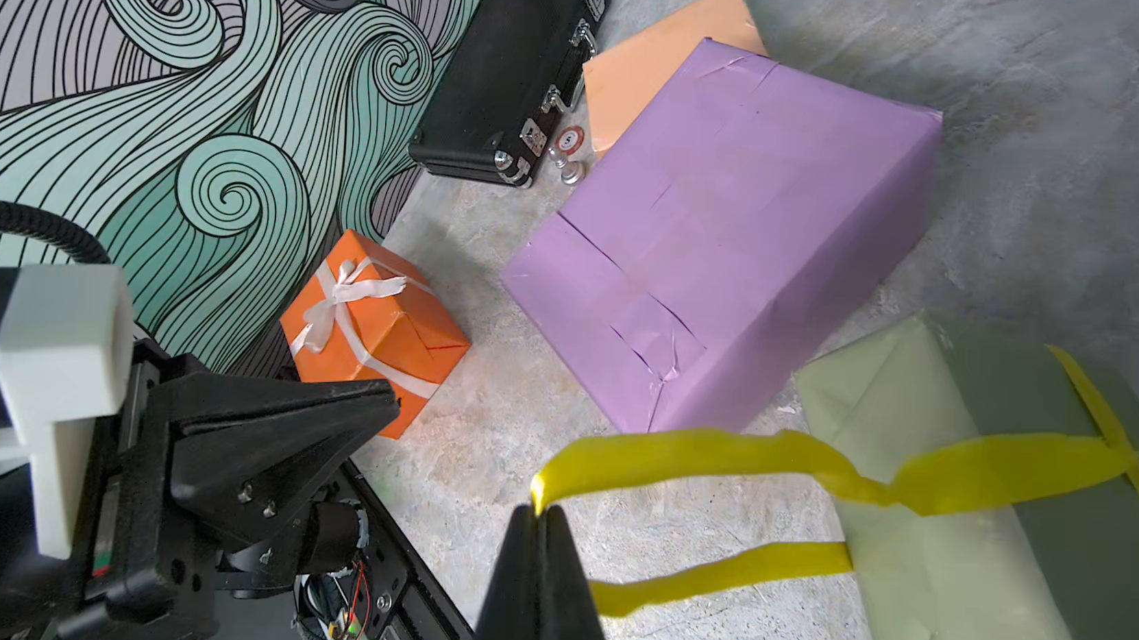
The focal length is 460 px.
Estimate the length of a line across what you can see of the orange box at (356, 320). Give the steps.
Physical size ≈ 20.2 cm
Endpoints: (307, 284), (440, 384)
Size in pixels = √((440 - 307)² + (384 - 284)²) = 166 px
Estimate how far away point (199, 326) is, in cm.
63.0
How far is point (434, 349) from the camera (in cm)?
49.2
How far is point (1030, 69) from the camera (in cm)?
34.9
